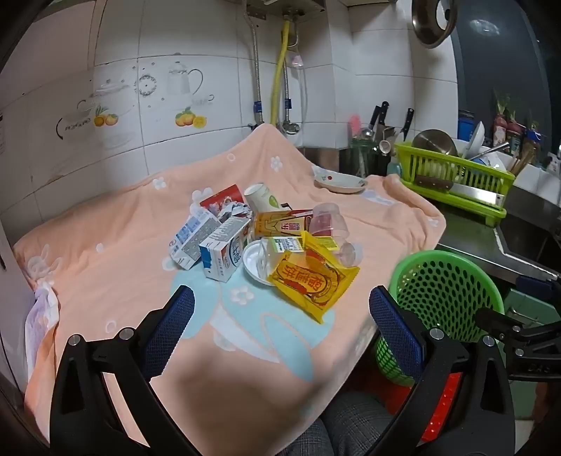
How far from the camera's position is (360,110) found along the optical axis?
0.86m

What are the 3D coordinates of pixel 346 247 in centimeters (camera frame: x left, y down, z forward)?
(-10.1, 3.3, 32.7)

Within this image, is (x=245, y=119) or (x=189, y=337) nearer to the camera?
(x=189, y=337)

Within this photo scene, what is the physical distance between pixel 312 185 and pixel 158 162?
48.5 cm

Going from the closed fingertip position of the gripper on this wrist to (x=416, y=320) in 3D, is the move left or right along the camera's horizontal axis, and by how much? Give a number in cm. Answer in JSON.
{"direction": "right", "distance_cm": 5.8}

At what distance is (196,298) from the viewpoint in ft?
0.99

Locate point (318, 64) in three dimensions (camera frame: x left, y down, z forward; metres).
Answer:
(-0.145, -0.646, 0.679)

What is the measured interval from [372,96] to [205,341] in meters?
1.06

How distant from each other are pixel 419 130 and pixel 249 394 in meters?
1.02

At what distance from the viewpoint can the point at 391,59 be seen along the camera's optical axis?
2.130ft

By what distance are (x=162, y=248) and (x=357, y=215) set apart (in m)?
0.46

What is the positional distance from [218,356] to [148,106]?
1.847 feet

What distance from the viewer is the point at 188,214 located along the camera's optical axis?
0.54 meters

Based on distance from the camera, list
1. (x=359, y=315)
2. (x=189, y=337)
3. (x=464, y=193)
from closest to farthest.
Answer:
(x=189, y=337)
(x=359, y=315)
(x=464, y=193)

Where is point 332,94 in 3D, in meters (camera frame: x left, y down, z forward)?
(-0.197, -0.512, 0.711)

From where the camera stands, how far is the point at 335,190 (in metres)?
0.66

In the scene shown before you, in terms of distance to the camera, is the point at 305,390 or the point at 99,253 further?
the point at 99,253

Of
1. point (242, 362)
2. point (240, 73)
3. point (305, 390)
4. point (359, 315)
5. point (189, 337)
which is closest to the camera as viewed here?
point (305, 390)

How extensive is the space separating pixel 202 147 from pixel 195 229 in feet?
1.08

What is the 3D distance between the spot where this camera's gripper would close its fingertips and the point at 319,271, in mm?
132

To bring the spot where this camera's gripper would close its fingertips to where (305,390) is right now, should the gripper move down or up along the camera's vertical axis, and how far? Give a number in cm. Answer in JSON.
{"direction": "down", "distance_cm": 13.6}

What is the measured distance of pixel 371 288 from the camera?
30.3 centimetres

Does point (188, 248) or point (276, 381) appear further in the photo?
point (188, 248)

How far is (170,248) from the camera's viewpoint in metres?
0.36

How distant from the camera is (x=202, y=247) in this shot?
1.012ft

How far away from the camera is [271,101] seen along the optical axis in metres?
0.68

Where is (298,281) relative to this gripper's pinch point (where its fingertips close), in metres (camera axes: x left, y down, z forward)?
(-0.021, 0.035, 0.137)
